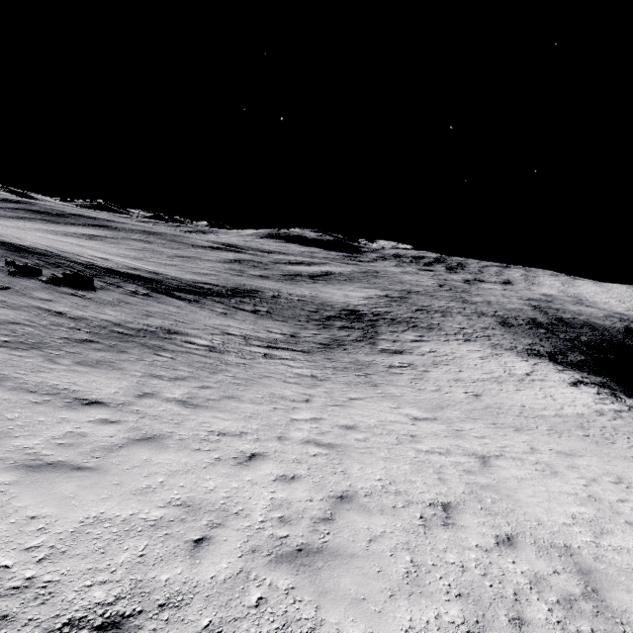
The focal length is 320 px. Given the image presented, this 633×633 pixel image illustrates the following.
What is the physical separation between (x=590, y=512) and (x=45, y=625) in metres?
10.1

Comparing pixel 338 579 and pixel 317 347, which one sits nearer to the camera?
pixel 338 579

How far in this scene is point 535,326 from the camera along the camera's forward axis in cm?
4872

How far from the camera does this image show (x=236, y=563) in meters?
3.98

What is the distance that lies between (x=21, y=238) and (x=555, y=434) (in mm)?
39948

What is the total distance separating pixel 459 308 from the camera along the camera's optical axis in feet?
178

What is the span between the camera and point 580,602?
4551 millimetres

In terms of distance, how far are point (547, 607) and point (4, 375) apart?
1135 centimetres

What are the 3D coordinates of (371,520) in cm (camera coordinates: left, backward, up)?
(-95, -548, -354)

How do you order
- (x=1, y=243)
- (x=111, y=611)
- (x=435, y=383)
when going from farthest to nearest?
(x=1, y=243) → (x=435, y=383) → (x=111, y=611)

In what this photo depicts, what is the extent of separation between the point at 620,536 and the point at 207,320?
22.4m

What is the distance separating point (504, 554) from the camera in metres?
5.31

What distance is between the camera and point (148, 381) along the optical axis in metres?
10.2

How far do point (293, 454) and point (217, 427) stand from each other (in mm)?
2074

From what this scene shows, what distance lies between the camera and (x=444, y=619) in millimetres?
3789

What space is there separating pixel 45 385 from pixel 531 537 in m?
11.1

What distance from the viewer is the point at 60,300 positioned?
16.7 m

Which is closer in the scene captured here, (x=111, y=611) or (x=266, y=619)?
(x=111, y=611)

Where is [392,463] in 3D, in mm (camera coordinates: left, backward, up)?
(-1950, -8156, -3785)

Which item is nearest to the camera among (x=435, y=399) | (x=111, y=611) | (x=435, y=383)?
(x=111, y=611)

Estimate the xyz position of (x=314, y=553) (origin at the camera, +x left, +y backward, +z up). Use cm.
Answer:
(3, -443, -332)

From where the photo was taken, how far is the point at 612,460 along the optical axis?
11109mm

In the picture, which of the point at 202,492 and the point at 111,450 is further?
the point at 111,450
